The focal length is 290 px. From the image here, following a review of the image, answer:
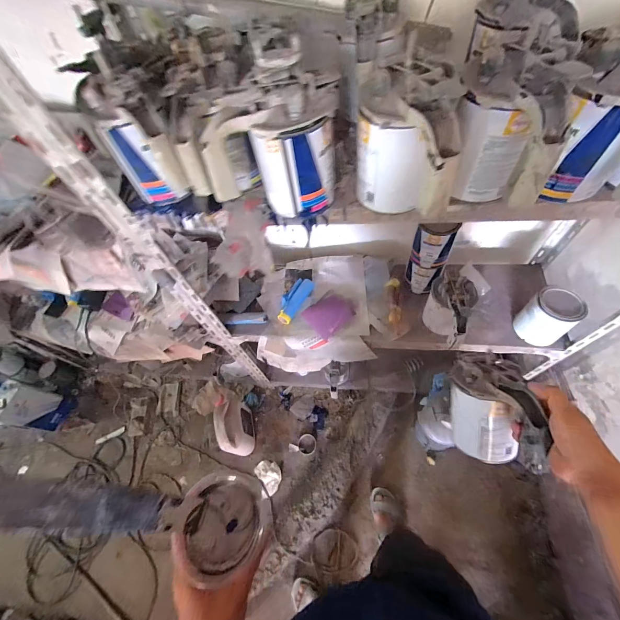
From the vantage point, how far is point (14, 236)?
0.518 m

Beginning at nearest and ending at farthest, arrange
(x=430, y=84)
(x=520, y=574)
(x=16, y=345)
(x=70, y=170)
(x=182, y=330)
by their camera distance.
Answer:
1. (x=430, y=84)
2. (x=70, y=170)
3. (x=182, y=330)
4. (x=520, y=574)
5. (x=16, y=345)

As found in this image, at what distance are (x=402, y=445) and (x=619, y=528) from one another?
1034 mm

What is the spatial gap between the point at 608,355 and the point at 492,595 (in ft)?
3.040

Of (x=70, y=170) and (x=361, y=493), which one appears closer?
(x=70, y=170)

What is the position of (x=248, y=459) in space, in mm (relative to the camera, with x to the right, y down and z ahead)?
(-275, 668, 1305)

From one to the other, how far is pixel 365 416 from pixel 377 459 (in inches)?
6.95

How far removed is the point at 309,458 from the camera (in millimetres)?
1250

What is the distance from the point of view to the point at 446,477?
1219mm

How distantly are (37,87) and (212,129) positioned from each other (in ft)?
2.170

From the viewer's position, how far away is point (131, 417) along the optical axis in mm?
1387

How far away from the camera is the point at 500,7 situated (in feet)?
1.365

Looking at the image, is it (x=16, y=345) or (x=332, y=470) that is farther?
(x=16, y=345)

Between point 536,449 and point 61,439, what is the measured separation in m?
1.864

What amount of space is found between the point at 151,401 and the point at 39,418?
494 mm

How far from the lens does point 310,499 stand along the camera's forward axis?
1.138m

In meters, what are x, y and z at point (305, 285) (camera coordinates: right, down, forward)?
(-0.014, -0.081, 0.947)

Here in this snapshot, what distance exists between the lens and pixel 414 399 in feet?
4.168

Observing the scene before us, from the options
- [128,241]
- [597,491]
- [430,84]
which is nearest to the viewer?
[430,84]

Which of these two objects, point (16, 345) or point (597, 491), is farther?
point (16, 345)

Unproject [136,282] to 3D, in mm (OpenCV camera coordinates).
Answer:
(-401, -65, 673)

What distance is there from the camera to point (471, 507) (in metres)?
1.159

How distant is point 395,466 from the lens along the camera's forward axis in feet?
4.102
